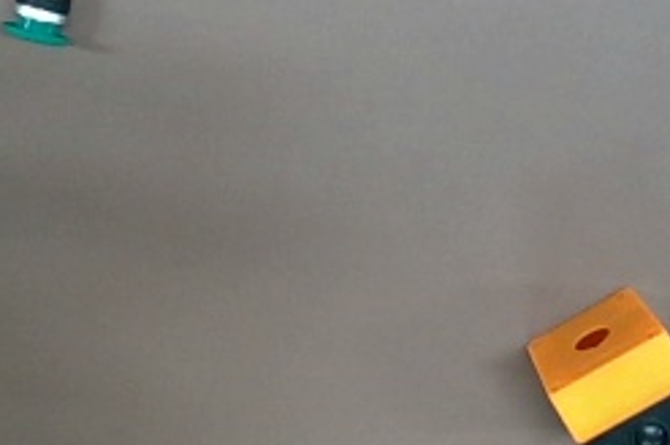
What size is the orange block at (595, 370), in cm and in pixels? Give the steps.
Physical span ~ 7.2 cm
Edges: (548, 397), (667, 331)
Apparent span = sqrt((667 - 548)**2 + (397 - 331)**2) = 136 px
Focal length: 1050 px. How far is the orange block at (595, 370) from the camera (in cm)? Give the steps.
Distance = focal length * physical span / apparent span = 1050 * 7.2 / 136 = 55.6 cm
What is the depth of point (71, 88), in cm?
61.1
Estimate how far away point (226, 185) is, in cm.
62.1
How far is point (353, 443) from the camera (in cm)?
64.9
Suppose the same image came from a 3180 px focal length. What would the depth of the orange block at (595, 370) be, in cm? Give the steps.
Distance = focal length * physical span / apparent span = 3180 * 7.2 / 136 = 168.4 cm
